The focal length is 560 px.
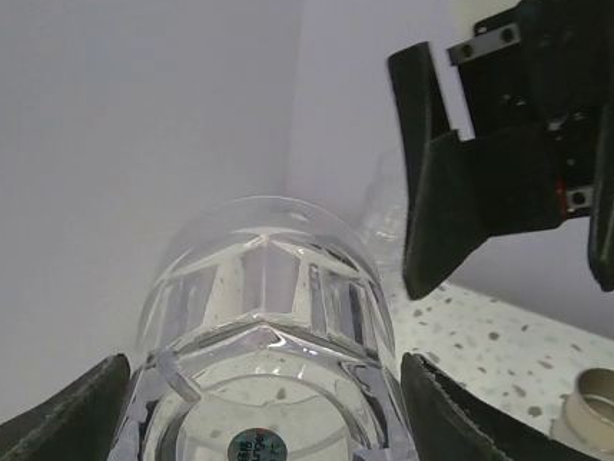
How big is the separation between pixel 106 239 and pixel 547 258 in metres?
0.652

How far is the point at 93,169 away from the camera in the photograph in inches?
21.39

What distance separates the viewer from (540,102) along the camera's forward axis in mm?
240

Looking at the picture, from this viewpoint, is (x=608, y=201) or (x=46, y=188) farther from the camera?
(x=46, y=188)

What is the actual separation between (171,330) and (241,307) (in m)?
0.016

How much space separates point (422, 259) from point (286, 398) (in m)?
0.128

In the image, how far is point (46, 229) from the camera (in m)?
0.510

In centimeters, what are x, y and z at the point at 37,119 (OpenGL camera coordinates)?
(-22.2, 9.1, -46.3)

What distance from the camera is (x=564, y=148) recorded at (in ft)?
0.810

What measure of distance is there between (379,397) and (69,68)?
0.460m

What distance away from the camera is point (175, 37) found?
601 millimetres

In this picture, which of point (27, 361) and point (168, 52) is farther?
point (168, 52)

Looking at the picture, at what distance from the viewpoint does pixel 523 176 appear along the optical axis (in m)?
0.254

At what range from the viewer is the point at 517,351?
79.8 centimetres

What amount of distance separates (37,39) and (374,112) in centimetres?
55.3

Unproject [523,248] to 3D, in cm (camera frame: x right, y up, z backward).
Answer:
(34.0, -2.9, -88.1)

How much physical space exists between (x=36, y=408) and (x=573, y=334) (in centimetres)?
87.9

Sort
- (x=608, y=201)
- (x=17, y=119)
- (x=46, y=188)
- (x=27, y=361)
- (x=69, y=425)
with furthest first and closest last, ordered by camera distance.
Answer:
(x=27, y=361), (x=46, y=188), (x=17, y=119), (x=608, y=201), (x=69, y=425)

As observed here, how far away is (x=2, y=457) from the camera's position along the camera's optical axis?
8.1 cm

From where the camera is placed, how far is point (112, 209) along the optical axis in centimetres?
58.7

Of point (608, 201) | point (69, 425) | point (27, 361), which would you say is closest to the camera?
point (69, 425)

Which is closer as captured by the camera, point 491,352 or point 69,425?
point 69,425

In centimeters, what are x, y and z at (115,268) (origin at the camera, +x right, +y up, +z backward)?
(-21.6, -4.3, -62.4)
